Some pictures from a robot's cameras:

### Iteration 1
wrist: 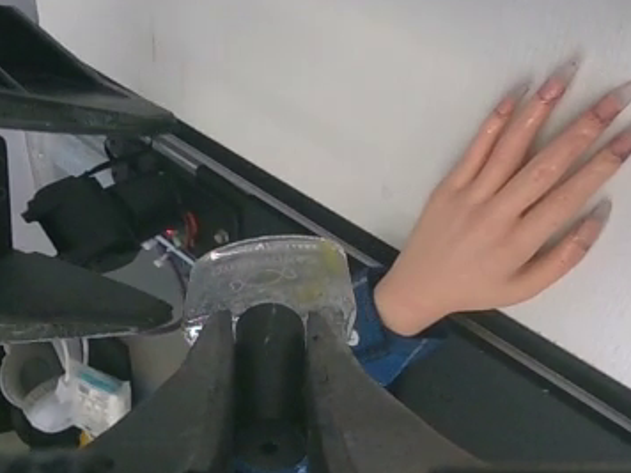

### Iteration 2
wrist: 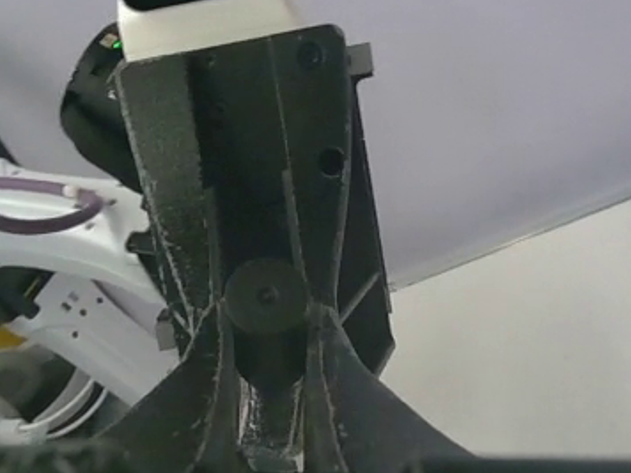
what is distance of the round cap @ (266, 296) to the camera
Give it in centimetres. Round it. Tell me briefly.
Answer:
Close to 13 cm.
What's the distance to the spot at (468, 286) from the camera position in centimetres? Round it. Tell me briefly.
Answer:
The camera is 78 cm from the spot at (468, 286).
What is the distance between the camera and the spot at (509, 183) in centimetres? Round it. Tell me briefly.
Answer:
Looks like 83 cm.
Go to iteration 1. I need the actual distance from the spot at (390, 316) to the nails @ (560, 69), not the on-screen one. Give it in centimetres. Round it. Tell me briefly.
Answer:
About 19 cm apart.
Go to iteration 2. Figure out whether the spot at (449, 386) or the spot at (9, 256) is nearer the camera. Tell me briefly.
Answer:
The spot at (9, 256) is closest.
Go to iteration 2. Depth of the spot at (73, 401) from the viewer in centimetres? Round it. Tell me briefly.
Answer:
Depth: 91 cm.
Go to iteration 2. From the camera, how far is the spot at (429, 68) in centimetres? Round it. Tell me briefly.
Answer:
The depth is 74 cm.
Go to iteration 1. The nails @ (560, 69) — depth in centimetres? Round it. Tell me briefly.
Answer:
I'd estimate 37 cm.
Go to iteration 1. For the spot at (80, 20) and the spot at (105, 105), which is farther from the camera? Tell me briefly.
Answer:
The spot at (80, 20) is further away.
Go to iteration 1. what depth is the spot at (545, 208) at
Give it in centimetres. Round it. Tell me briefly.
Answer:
The depth is 38 cm.
